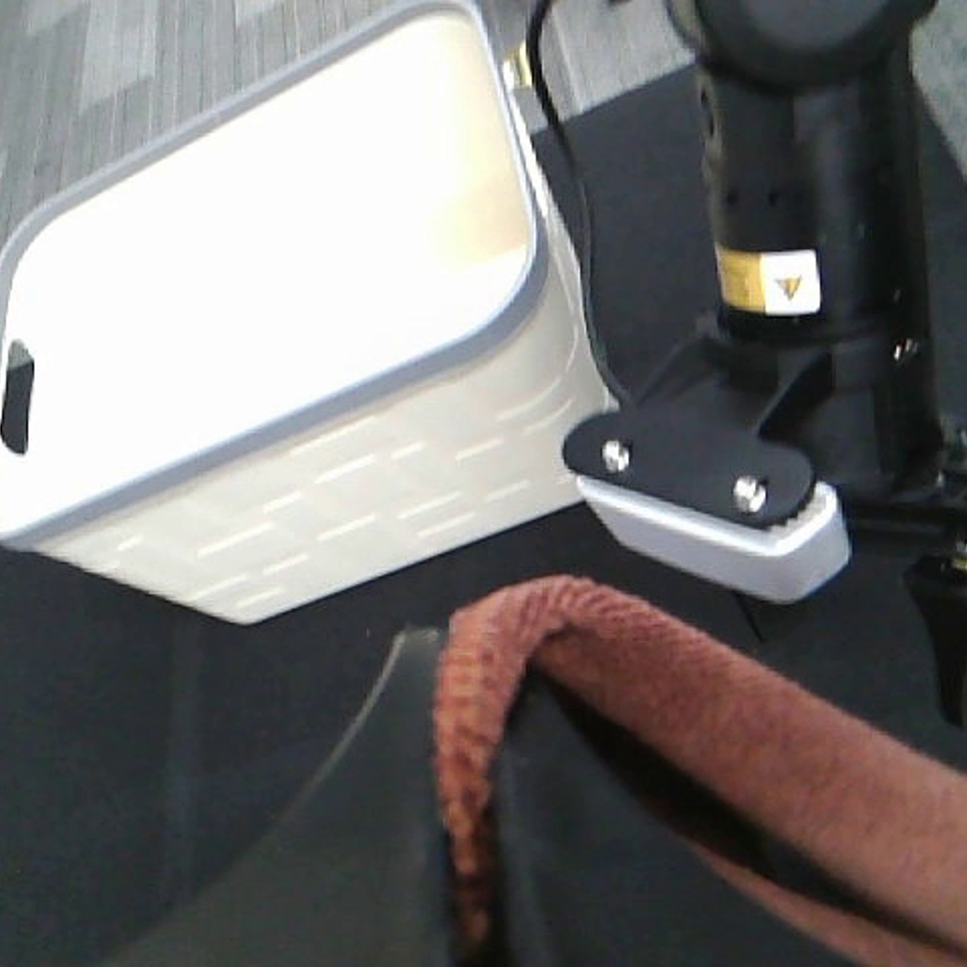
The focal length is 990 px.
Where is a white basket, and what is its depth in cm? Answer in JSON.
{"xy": [317, 464], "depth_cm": 52.9}
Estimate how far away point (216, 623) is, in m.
0.713
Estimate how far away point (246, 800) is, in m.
0.636
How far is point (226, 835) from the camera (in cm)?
63.2
